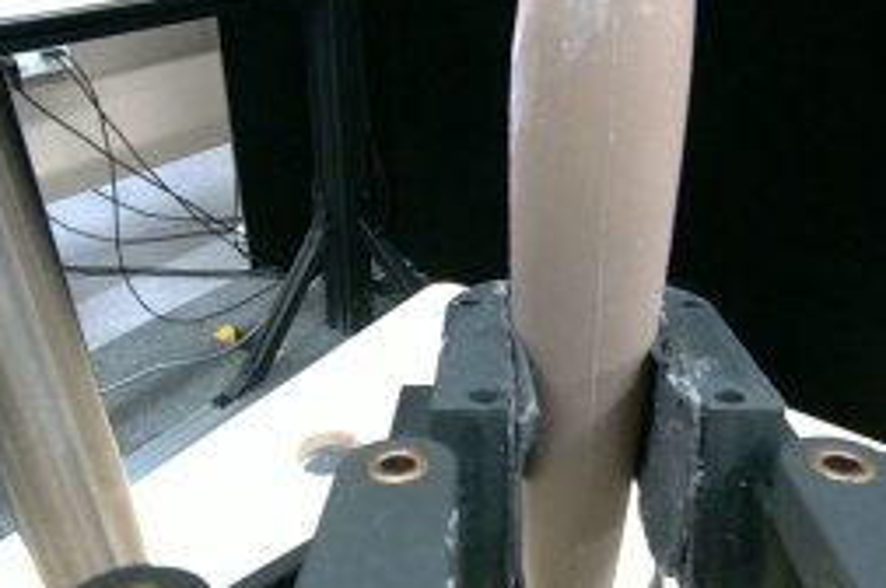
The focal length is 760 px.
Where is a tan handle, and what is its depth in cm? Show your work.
Pixel: (593, 274)
Opposite edges: (511, 271), (662, 281)
Apparent size = √((662 - 511)² + (281 - 271)²) = 151 px
True size ≈ 1.7 cm
Depth = focal length × true size / apparent size = 760 × 1.7 / 151 = 8.6 cm
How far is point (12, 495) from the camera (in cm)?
12.0
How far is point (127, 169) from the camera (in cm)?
152.3
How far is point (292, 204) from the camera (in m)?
1.483
